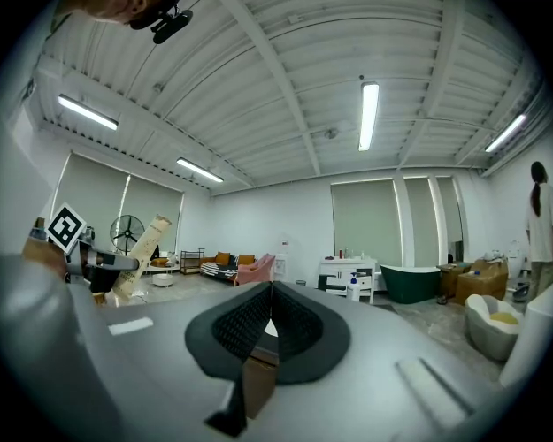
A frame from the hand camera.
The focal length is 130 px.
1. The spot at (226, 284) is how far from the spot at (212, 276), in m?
0.475
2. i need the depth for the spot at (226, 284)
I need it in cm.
290.5
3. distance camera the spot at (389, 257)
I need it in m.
2.278
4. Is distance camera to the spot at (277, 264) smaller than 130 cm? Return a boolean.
false
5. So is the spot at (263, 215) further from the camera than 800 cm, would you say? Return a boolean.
false
